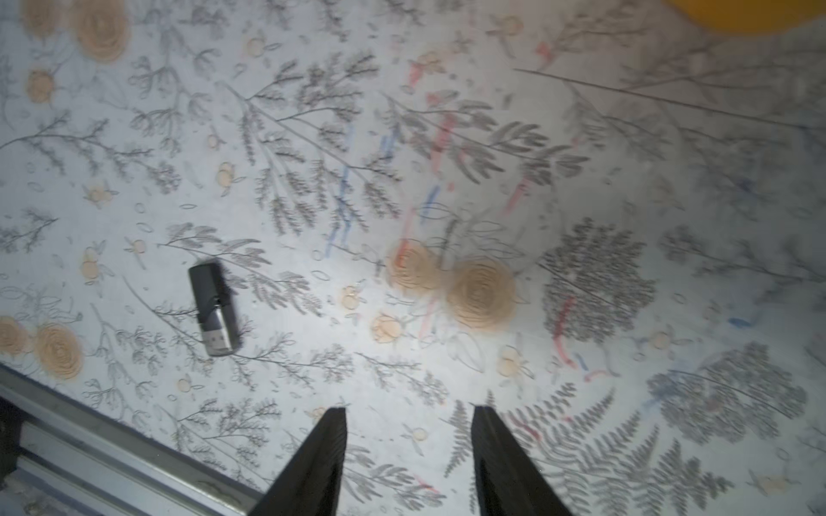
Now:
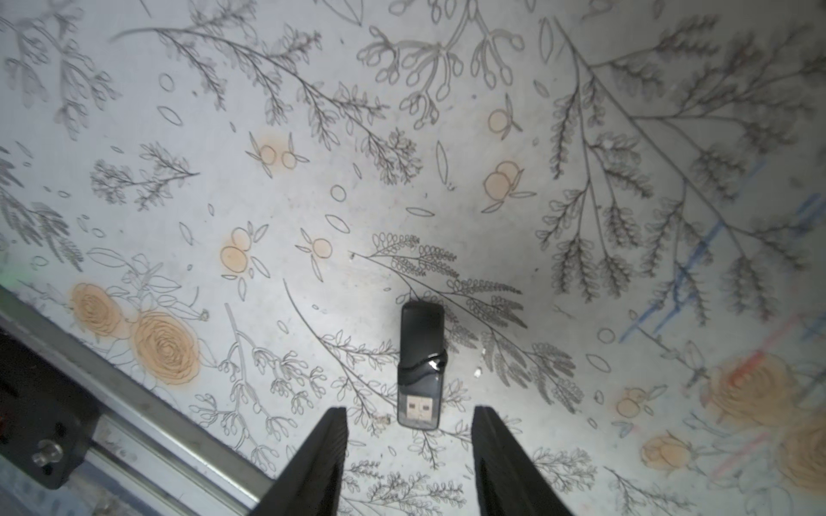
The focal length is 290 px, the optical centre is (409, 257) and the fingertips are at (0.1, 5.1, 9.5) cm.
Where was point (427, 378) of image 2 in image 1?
[213, 313]
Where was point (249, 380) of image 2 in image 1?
[117, 358]
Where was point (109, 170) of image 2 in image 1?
[5, 231]
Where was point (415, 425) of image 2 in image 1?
[219, 352]
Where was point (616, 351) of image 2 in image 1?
[327, 264]
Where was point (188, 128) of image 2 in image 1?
[47, 191]
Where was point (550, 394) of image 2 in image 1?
[302, 307]
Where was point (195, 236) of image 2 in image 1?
[64, 261]
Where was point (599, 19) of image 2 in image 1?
[242, 75]
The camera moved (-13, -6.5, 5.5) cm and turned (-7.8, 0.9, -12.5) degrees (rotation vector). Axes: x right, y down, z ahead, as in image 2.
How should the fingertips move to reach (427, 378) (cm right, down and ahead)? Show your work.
Match in image 1: (213, 313)
Lens distortion: small
Without the rotation = (213, 313) rotated by (7.8, -0.9, 12.5) degrees = (204, 229)
Shift in x = 204 - 427 = -223 px
Pixels from centre = 204 - 409 = -205 px
Depth = (focal length * move right - pixels from centre * move ahead) / shift = (290 * (-13) - (-205) * 5.5) / (-223) = (-3770 - (-1127.5)) / (-223) = -2642.5 / (-223) = 11.8 cm
Right of the camera ~ 0.8 cm
Down from the camera ~ 4.6 cm
Offset = (right, down, depth) - fingertips = (0.8, 4.6, 11.8) - (0.1, 5.1, 9.5) = (0.7, -0.5, 2.3) cm
Between the fingers? no
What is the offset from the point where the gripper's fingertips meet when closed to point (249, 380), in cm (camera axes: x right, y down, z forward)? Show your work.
Match in image 1: (117, 358)
Lens distortion: small
Without the rotation = (117, 358) rotated by (7.8, -0.9, 12.5) degrees = (104, 252)
Shift in x = 104 - 249 = -145 px
Pixels from centre = 104 - 409 = -305 px
Depth = (focal length * move right - pixels from centre * move ahead) / shift = (290 * (-13) - (-305) * 5.5) / (-145) = (-3770 - (-1677.5)) / (-145) = -2092.5 / (-145) = 14.4 cm
Right of the camera ~ -8.0 cm
Down from the camera ~ 5.7 cm
Offset = (right, down, depth) - fingertips = (-8.0, 5.7, 14.4) - (0.1, 5.1, 9.5) = (-8.1, 0.6, 4.9) cm
Between the fingers? no
